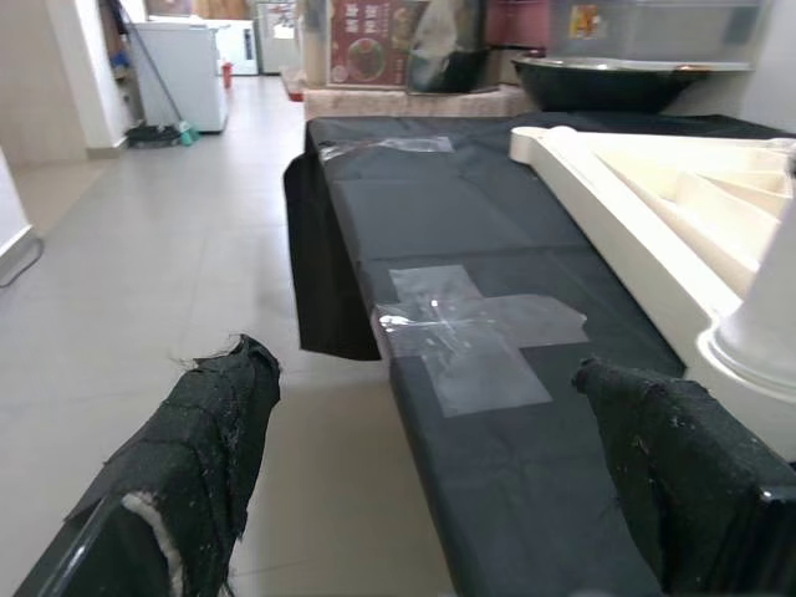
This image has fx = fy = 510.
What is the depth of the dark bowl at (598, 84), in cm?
92.0
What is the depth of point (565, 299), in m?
0.33
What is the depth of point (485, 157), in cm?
64.1
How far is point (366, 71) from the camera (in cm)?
115.1
